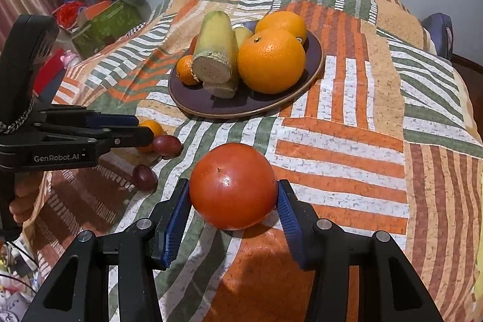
If the big red tomato at column 233, row 184 were picked up and set down right beside the small dark red fruit at column 146, row 181, would it have moved mostly away from the camera or toward the camera? Answer: away from the camera
If a gripper can open just wide enough to grasp the small dark red fruit at column 146, row 181, can it open wide enough to grasp the big red tomato at column 233, row 184? Answer: no
If you nudge a selection box from the small dark red fruit at column 146, row 181 to the big red tomato at column 233, row 184 on this image using arrow keys, do you press left or right? Answer: right
After a left-right flip of the picture, where would the small dark red fruit at column 146, row 181 sit relative to the big red tomato at column 233, row 184: left or right? Answer: right
